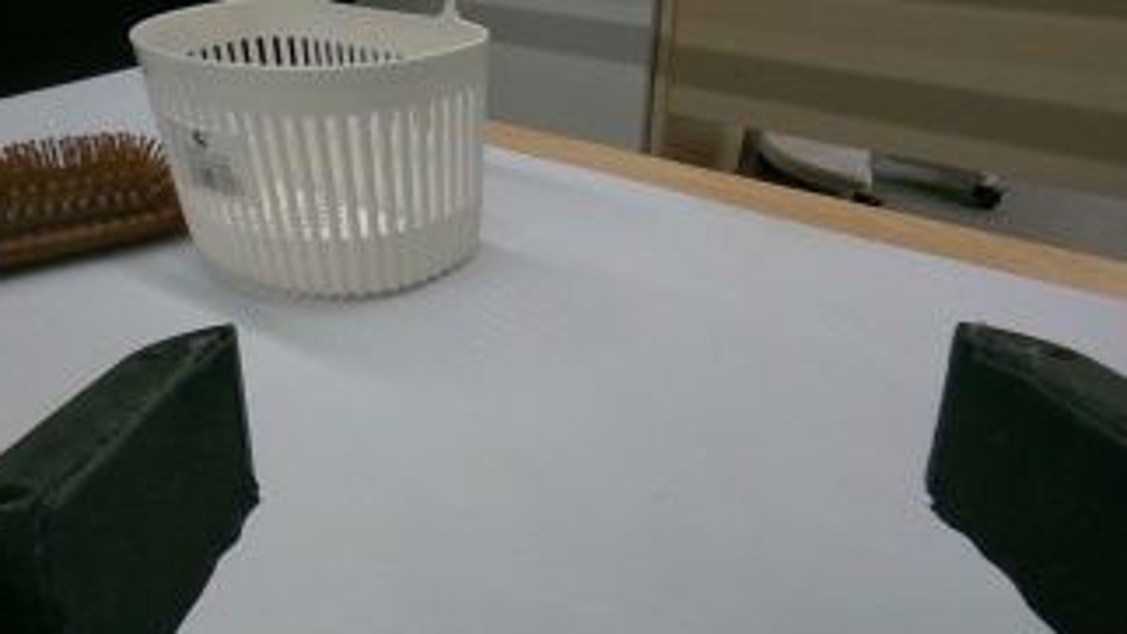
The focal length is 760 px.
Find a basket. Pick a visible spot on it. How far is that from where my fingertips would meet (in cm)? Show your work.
Where the fingertips would meet: pixel (583, 352), depth ≈ 11.2 cm
Basket: pixel (316, 152), depth ≈ 29.0 cm
Forward = object depth - fingertip depth = 29.0 - 11.2 = 17.8 cm
Right of the fingertips ≈ -8.7 cm
Down from the fingertips ≈ -6.6 cm
Distance = √(forward² + right² + down²) = √(17.8² + (-8.7)² + (-6.6)²) = 20.9 cm
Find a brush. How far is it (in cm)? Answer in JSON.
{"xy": [29, 201], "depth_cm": 36.1}
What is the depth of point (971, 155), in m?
1.284
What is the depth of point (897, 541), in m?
0.214
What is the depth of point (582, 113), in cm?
159.7
